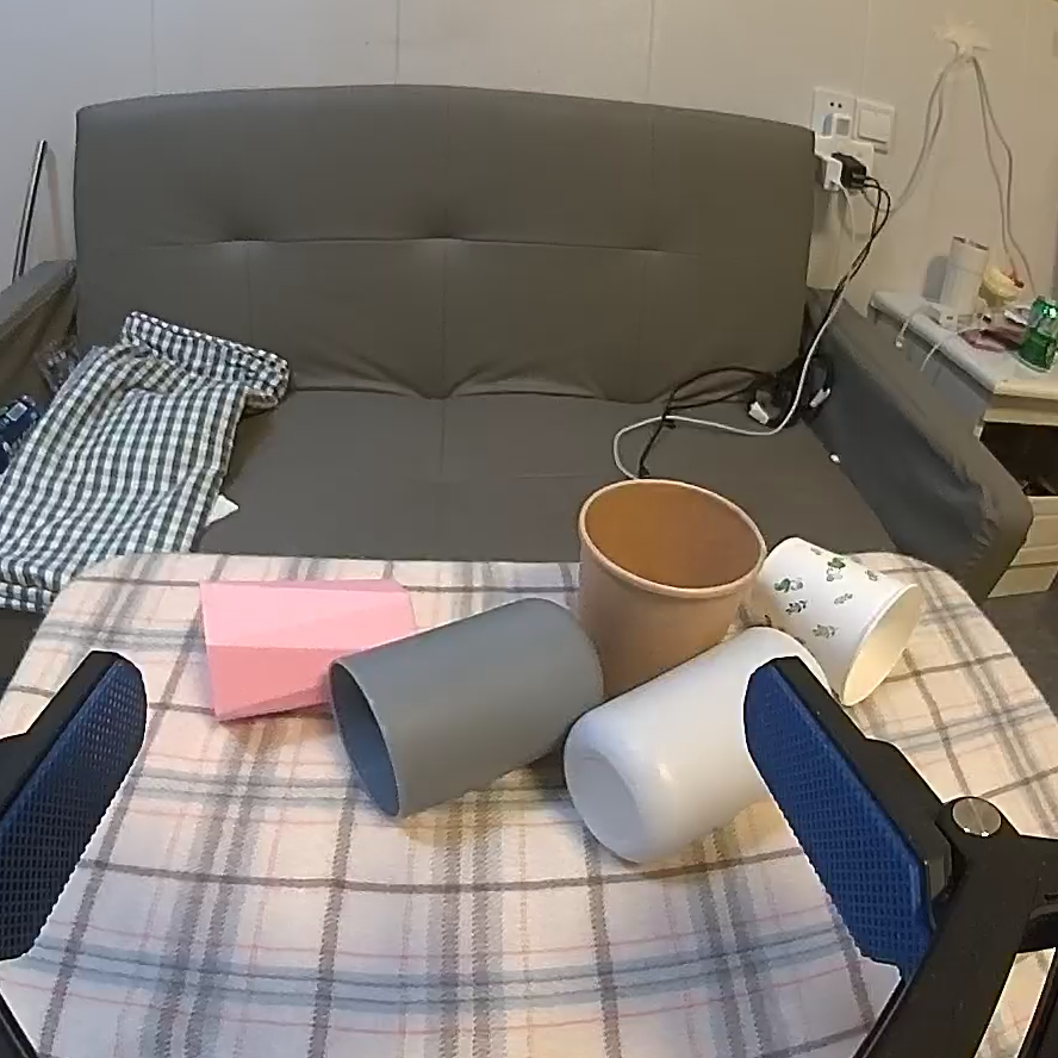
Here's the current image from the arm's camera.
If the robot collected items in top-down order as shown in the photo, which of the brown paper cup near (x=671, y=559) or the white cup near (x=658, y=763) would be collected earlier?
=> The brown paper cup
Which side of the frame, left or right, is free of the checked cloth near (x=267, y=983)?
=> Right
If objects are stored in an array ordered by image column, with index 0 at the left, which gets index 0: the grey cup near (x=459, y=704) or the brown paper cup near (x=671, y=559)?
=> The grey cup
Reading this image like a line of English text, which would you reach first, the brown paper cup near (x=671, y=559) or the grey cup near (x=459, y=704)?
=> The grey cup
If the white cup near (x=658, y=763) and the brown paper cup near (x=671, y=559) swapped places, would the white cup near (x=658, y=763) end up closer to the camera than it is now?
=> No
